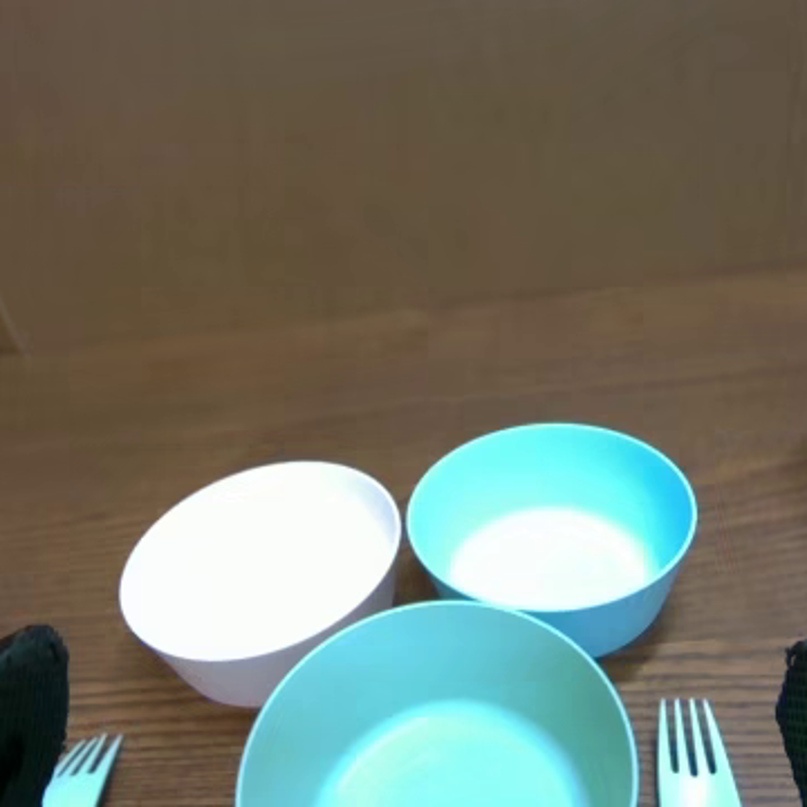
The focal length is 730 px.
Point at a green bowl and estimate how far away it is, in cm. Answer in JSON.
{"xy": [451, 707], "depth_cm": 27.3}
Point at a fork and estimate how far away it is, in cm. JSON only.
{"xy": [689, 774], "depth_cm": 24.1}
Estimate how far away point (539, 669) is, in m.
0.26
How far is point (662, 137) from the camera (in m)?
0.53
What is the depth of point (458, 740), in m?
0.27
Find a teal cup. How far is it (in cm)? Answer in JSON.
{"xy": [554, 505], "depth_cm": 37.0}
